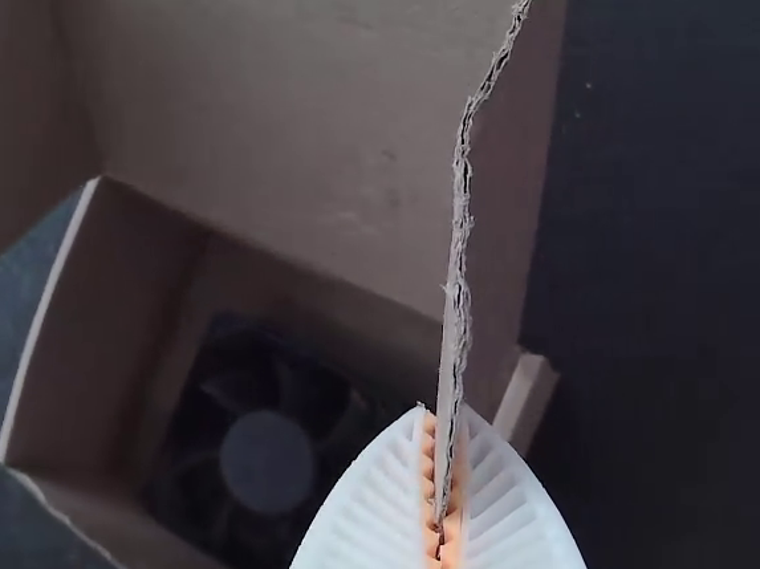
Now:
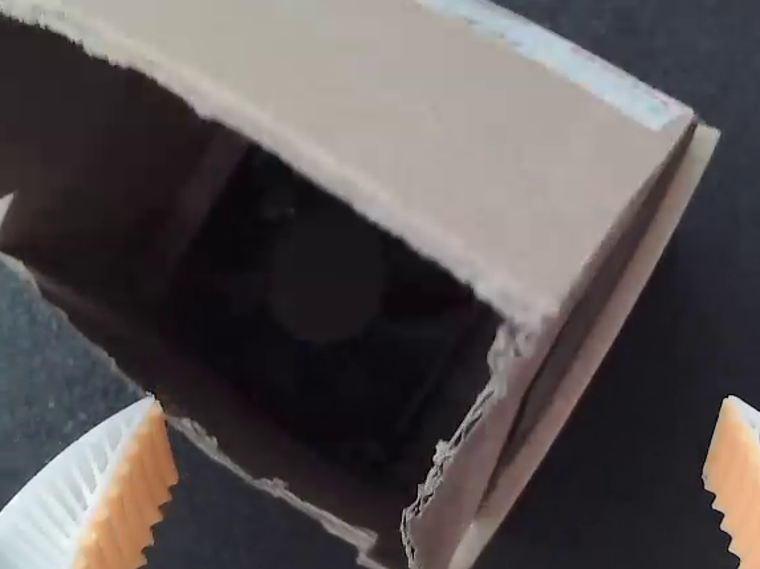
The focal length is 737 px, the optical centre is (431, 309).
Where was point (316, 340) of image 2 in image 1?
[266, 512]
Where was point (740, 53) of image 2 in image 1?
[630, 193]
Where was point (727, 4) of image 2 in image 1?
[616, 141]
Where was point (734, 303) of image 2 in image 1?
[630, 441]
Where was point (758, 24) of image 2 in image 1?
[648, 157]
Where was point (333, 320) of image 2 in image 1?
[277, 496]
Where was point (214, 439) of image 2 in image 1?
out of view
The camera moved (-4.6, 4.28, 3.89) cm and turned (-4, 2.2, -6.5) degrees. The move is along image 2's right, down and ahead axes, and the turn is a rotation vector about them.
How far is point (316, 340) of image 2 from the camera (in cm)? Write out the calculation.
Same point in image 1: (266, 512)
Lens distortion: too large to triangulate
Estimated depth ≈ 23.6 cm
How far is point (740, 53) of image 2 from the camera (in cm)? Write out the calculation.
Same point in image 1: (630, 193)
Lens distortion: too large to triangulate
Estimated depth ≈ 24.8 cm
